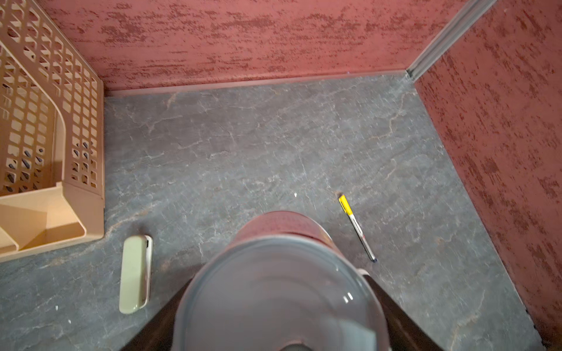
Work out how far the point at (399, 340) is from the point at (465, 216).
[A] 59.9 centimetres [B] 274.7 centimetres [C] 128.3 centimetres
[A] 59.9 centimetres
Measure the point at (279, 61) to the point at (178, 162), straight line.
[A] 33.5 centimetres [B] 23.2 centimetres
[A] 33.5 centimetres
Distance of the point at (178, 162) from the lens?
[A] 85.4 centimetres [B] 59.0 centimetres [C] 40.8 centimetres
[C] 40.8 centimetres
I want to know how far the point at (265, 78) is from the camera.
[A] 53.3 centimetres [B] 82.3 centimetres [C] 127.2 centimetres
[A] 53.3 centimetres
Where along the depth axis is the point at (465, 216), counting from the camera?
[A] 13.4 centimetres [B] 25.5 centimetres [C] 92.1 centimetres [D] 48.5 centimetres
[D] 48.5 centimetres
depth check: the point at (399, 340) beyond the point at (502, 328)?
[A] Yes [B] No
[B] No
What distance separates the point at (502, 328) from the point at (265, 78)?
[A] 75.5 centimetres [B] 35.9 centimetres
[A] 75.5 centimetres
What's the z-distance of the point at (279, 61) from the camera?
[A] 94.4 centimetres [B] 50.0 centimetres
[B] 50.0 centimetres
